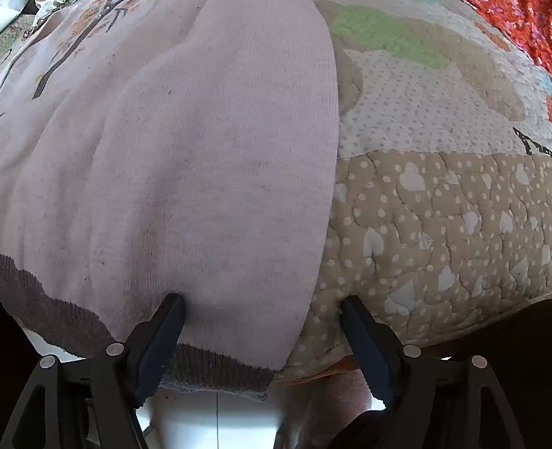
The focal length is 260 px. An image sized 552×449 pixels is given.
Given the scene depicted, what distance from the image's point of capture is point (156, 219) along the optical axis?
0.333 ft

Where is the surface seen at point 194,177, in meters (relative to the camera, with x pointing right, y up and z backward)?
(-0.035, 0.020, -0.105)

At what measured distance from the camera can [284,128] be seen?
107mm

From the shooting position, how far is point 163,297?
0.328ft

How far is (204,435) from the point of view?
46.6cm

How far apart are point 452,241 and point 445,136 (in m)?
0.056

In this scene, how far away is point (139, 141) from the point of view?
0.106 meters

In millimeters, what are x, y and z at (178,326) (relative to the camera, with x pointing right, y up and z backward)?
(-38, -41, -92)

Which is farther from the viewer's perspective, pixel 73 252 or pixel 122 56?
pixel 122 56

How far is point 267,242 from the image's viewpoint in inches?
3.90

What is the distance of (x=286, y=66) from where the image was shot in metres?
0.114

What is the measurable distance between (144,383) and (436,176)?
14.4 cm

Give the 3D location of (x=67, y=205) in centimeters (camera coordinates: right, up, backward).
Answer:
(-11.5, 1.1, -10.8)

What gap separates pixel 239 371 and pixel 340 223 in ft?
0.258

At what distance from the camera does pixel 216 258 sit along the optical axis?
0.099m

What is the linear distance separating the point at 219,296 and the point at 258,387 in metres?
0.049

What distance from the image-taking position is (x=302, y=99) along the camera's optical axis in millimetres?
110

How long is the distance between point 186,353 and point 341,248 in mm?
83

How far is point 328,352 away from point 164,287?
0.252ft
